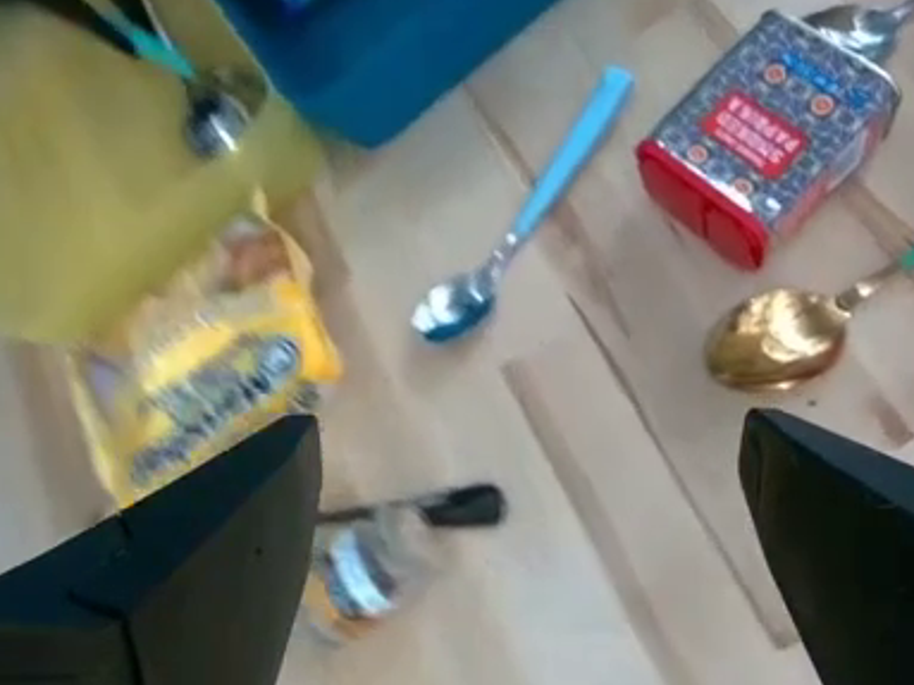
Does a leftward nudge carry the gold spoon at <776, 340> away from the centre or toward the centre of the image?
Toward the centre
Were the gold spoon at <776, 340> moved across to the gripper's other side, would it appear right of the gripper in the image?
No
